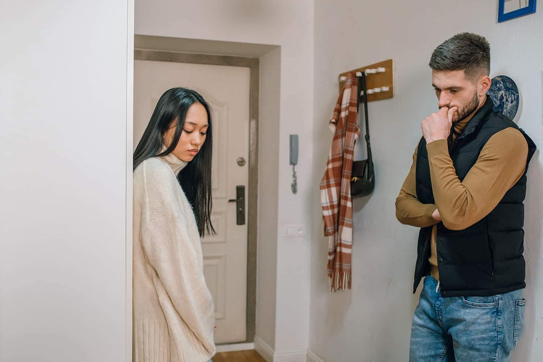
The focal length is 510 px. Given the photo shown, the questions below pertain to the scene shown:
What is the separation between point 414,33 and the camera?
7.48 feet

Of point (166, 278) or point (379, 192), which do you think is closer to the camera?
point (166, 278)

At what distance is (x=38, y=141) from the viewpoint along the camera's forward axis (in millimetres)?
1274

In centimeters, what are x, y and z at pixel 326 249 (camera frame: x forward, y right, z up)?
(309, 33, -42)

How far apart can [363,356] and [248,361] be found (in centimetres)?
96

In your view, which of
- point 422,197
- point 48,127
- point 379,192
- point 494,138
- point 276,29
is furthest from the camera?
point 276,29

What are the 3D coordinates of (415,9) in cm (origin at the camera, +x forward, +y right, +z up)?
(228, 65, 77)

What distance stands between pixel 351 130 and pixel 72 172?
1621mm

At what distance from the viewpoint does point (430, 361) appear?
1.73 metres

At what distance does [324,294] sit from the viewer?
122 inches

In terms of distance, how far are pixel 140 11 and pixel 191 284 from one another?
2.07m

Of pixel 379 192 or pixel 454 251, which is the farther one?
pixel 379 192

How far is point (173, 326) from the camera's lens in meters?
1.36

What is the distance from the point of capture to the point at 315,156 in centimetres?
324

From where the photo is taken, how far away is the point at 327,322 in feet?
10.0

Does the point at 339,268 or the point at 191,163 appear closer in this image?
the point at 191,163

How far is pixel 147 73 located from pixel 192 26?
445 mm

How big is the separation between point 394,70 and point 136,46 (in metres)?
1.66

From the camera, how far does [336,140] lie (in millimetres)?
2703

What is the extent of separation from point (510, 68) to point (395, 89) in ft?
2.30

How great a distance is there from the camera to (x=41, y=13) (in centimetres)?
127

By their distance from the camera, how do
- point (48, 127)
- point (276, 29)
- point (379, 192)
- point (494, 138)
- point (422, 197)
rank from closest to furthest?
point (48, 127), point (494, 138), point (422, 197), point (379, 192), point (276, 29)

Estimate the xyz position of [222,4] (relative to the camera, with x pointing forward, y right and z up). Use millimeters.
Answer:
(3045, -296, 1057)
